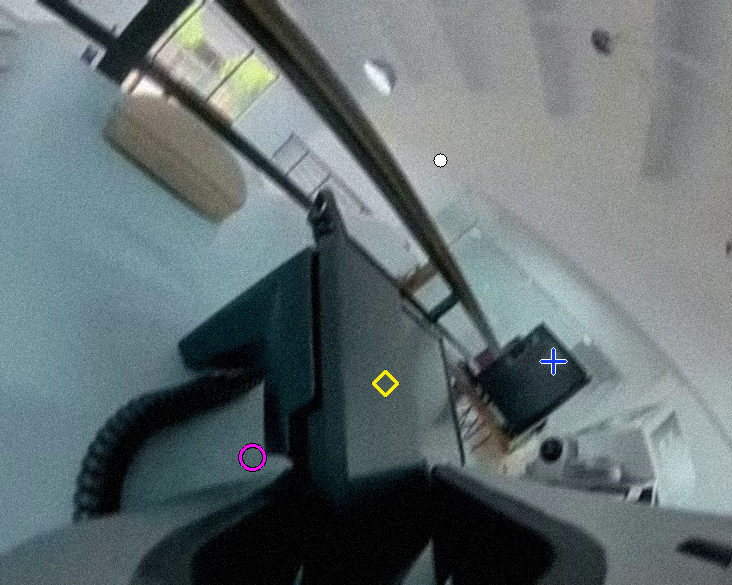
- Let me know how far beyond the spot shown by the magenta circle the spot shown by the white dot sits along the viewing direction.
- around 439.5 cm
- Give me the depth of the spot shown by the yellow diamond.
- around 10.6 cm
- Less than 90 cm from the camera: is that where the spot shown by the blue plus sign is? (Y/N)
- N
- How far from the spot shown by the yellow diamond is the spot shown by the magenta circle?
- around 8.5 cm
